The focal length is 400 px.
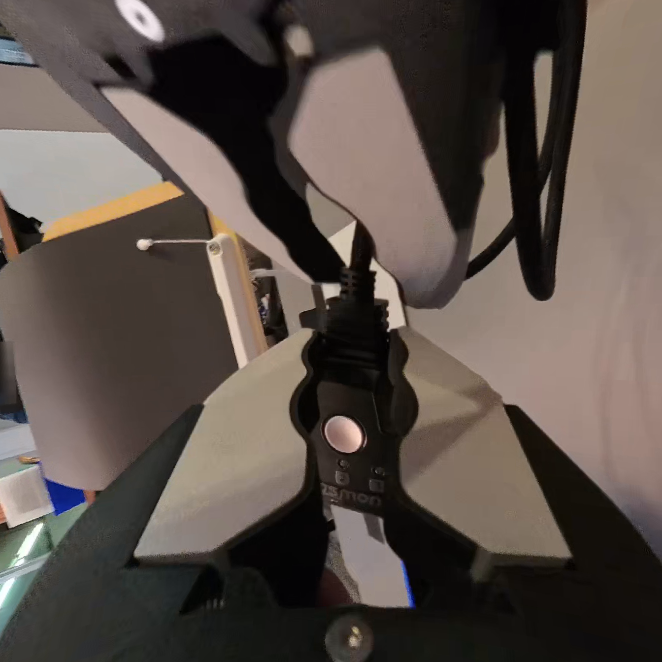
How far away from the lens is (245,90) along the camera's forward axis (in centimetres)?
9.7

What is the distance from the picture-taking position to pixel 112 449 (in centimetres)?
46.5

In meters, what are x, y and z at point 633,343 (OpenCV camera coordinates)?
(0.193, 0.009, 0.241)

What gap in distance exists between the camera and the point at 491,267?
32.5cm

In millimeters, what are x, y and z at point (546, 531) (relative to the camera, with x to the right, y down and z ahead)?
(36, 33, 61)

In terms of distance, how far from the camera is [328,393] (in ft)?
0.426

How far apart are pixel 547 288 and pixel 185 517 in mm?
113

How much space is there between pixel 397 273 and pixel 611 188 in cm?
21.1

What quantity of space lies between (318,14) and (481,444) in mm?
76

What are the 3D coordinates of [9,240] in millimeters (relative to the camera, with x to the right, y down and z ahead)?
(-1085, -297, 1455)

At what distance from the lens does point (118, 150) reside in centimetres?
444.1

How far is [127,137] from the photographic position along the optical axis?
11.0 cm

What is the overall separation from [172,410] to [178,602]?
406mm

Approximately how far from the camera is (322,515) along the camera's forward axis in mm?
77

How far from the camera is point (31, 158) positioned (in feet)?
13.497

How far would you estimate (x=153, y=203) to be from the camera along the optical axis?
413 mm

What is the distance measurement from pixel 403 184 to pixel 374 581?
754 mm
